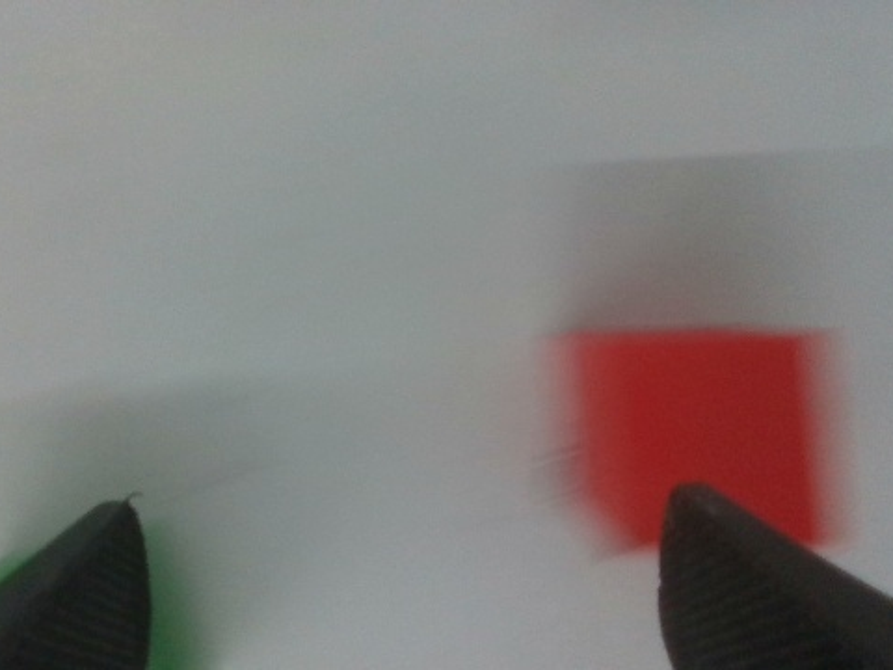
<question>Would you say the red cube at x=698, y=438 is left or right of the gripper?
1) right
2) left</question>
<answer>1</answer>
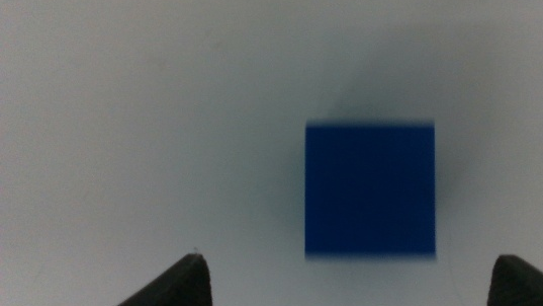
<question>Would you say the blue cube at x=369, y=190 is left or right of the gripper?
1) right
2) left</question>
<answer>1</answer>
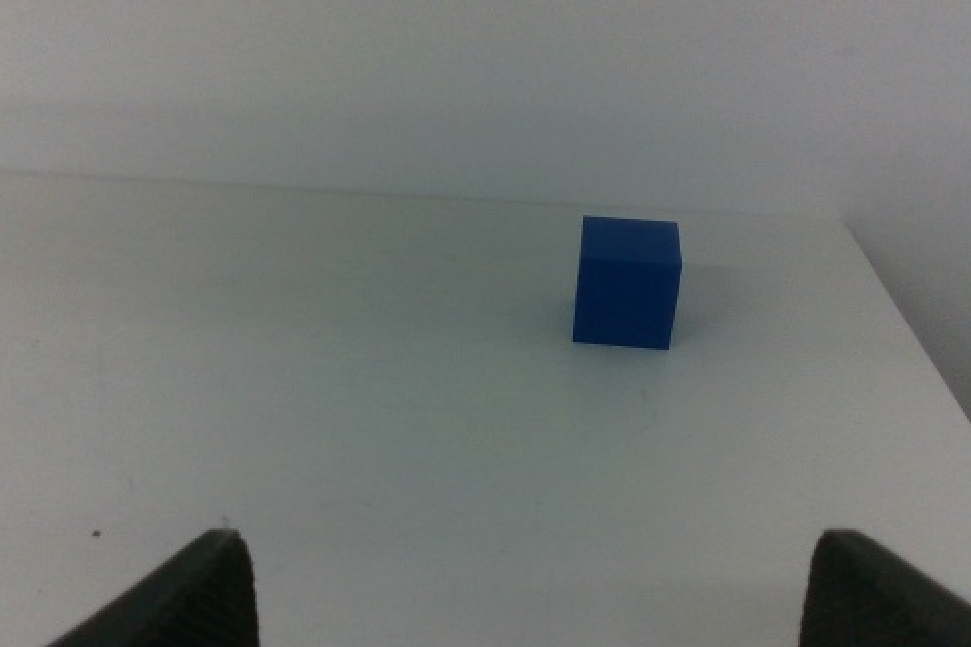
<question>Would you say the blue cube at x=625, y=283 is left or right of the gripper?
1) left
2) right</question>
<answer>2</answer>
